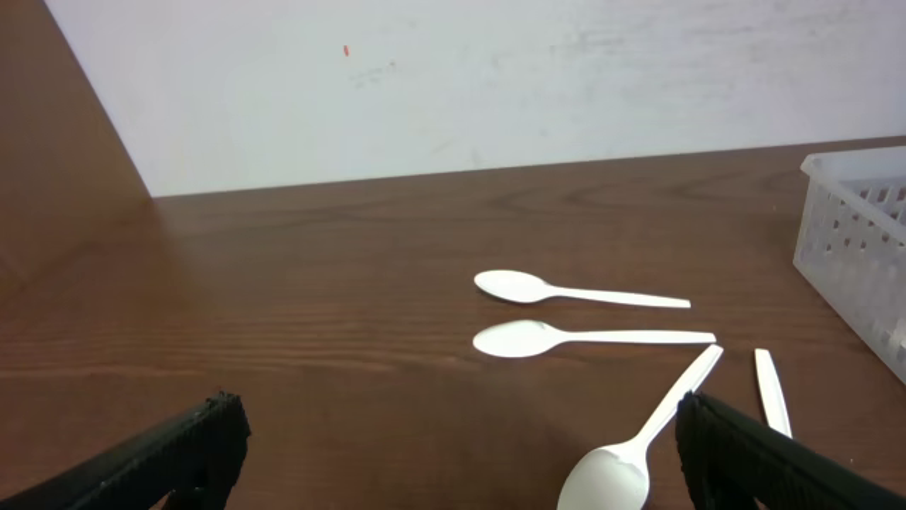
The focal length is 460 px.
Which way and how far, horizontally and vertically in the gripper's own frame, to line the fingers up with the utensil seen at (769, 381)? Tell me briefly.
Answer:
You'd move 19.5 centimetres to the right and 12.2 centimetres down.
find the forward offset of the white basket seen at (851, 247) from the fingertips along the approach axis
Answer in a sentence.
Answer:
The white basket seen at (851, 247) lies ahead of the gripper tips, along the gripper axis, by 19.9 centimetres.
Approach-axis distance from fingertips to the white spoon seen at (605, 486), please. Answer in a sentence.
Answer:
Moving straight along its axis, the tool tip reaches the level of the white spoon seen at (605, 486) after 9.1 centimetres.
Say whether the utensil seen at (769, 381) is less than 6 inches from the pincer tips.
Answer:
No.
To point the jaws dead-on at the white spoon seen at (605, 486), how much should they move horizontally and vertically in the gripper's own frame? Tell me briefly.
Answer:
Move 7.9 centimetres to the right and 14.2 centimetres down.
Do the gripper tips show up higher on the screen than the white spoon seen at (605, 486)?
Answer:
Yes.
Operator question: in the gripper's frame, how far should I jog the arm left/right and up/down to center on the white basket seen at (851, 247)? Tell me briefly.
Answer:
Go 25.8 centimetres to the right and 5.3 centimetres down.
